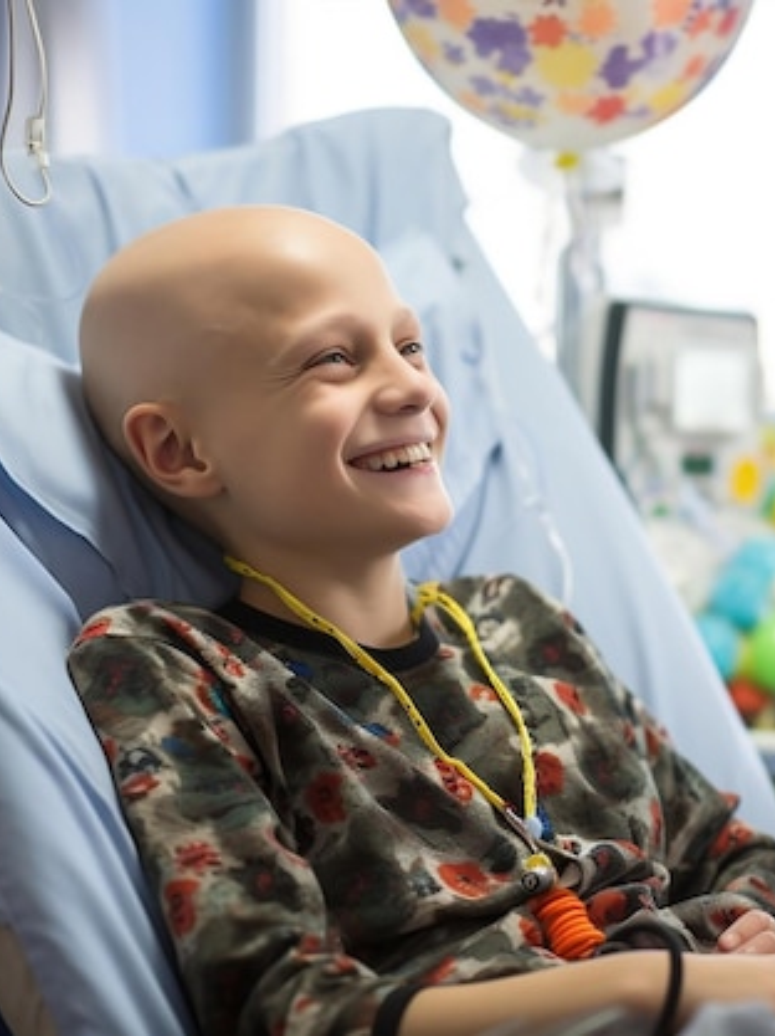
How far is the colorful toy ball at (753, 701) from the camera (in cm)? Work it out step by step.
Endpoints: (732, 678), (759, 723)
Real size ~ 5.9 cm
Apparent size = sqrt((759 - 732)**2 + (723 - 678)**2) = 52 px
Focal length ~ 2030 px
Distance from the camera = focal length * real size / apparent size = 2030 * 5.9 / 52 = 230.3 cm
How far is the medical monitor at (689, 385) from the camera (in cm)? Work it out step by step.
Endpoints: (635, 301), (635, 495)
Real size ~ 23.0 cm
Apparent size = 495 - 301 = 194 px
Distance from the camera = focal length * real size / apparent size = 2030 * 23.0 / 194 = 240.7 cm
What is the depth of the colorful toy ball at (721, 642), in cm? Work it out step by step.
Endpoints: (704, 612), (735, 674)
Real size ~ 8.0 cm
Apparent size = sqrt((735 - 704)**2 + (674 - 612)**2) = 69 px
Distance from the camera = focal length * real size / apparent size = 2030 * 8.0 / 69 = 235.4 cm
